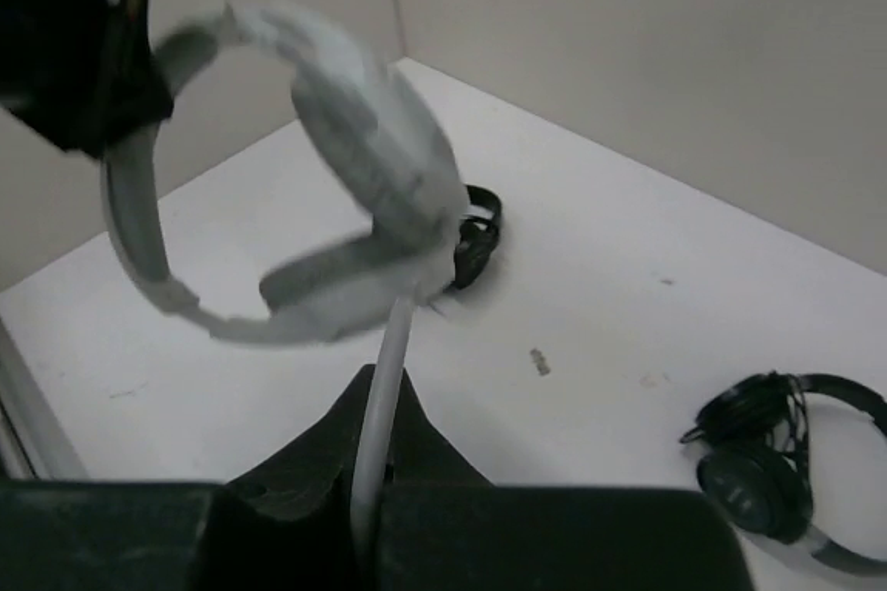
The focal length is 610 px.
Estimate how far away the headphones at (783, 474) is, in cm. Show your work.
Physical size ~ 12.7 cm
Edges: (783, 375), (783, 542)
Size in the image = 542 - 375 = 167 px
Depth = focal length * physical size / size in the image = 610 * 12.7 / 167 = 46.4 cm
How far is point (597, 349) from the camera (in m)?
0.587
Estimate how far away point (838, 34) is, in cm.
50.6
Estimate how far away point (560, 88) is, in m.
0.780
